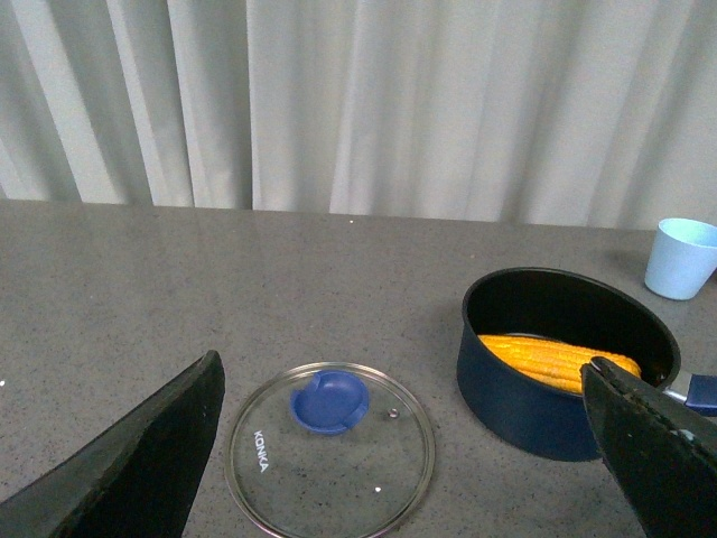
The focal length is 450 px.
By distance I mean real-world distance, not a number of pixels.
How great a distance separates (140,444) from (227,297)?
48.3 cm

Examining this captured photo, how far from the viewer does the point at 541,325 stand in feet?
1.530

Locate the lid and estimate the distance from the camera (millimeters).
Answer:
(331, 448), 355 millimeters

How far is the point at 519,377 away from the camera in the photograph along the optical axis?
1.047 ft

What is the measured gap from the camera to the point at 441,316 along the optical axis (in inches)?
20.04

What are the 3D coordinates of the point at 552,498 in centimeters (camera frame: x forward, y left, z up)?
(32.3, -14.2, -16.2)

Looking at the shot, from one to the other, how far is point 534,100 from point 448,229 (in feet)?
0.729

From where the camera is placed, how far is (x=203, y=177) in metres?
0.717

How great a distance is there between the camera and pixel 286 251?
0.636 meters

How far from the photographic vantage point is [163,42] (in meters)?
0.633

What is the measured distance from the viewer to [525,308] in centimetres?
45.9

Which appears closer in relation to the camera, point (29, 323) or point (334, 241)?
point (29, 323)

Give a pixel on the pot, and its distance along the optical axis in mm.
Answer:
(527, 402), 327 mm

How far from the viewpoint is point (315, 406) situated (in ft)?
1.109

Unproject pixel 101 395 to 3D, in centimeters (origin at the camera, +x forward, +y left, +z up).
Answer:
(40.1, 23.2, -10.8)

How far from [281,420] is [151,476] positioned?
32.0cm

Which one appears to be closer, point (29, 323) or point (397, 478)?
point (397, 478)

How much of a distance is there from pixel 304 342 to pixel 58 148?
0.591 metres

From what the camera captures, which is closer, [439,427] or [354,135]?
[439,427]
